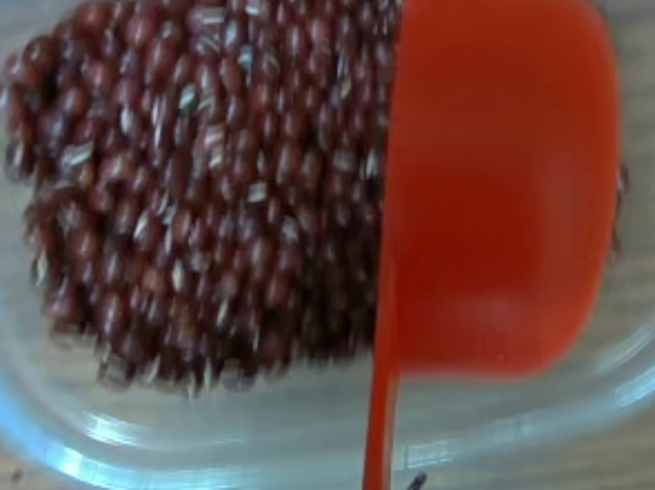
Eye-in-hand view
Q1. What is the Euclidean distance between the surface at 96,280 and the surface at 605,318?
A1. Just about 145 mm.

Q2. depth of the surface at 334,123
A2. It's about 168 mm away.

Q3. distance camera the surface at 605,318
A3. It's roughly 214 mm from the lens.

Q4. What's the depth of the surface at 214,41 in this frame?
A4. About 163 mm from the camera.

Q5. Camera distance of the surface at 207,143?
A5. Looks like 166 mm.

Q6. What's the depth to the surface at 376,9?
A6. It's roughly 166 mm from the lens.

